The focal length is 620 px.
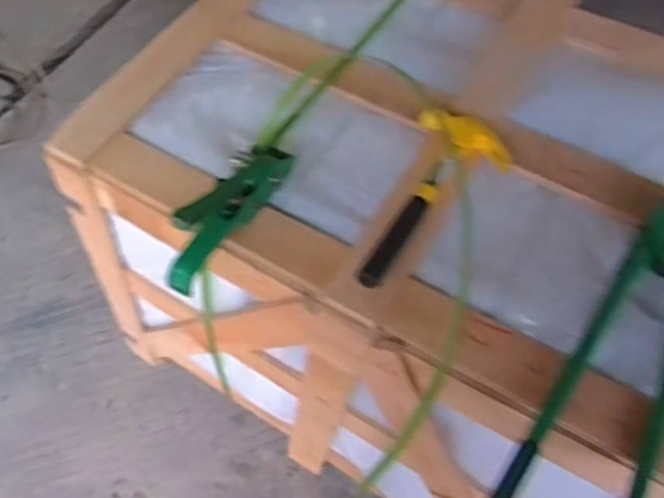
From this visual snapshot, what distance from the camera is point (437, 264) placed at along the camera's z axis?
83.4 cm

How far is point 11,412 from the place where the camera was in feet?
4.878

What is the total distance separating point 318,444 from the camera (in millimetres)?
1252

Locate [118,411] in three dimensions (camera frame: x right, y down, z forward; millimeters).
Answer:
(-557, 425, 1525)

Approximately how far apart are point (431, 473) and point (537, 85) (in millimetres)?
693

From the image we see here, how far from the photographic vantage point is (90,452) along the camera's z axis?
4.743ft

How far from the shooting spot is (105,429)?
1.492 m

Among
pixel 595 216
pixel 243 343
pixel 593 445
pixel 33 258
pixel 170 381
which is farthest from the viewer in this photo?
pixel 33 258

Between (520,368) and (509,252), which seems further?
(509,252)

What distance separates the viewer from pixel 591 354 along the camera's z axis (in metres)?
0.811

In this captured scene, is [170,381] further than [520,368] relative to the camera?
Yes

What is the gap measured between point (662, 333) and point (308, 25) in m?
0.758

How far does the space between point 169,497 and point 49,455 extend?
34.0 cm

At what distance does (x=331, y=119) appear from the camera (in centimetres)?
99.0

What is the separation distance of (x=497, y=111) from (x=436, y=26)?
0.177m

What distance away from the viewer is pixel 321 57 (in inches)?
42.23

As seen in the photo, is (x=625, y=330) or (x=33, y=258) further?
(x=33, y=258)

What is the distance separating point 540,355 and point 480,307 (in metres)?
0.090

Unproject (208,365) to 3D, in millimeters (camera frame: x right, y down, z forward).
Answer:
(-285, 267, 1370)

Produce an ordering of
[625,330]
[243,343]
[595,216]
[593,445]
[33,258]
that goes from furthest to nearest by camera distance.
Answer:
1. [33,258]
2. [243,343]
3. [595,216]
4. [625,330]
5. [593,445]

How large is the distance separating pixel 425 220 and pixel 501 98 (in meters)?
0.408

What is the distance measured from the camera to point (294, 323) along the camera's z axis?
871 mm

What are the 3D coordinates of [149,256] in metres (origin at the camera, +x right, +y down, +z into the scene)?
(-0.333, 0.014, 1.085)
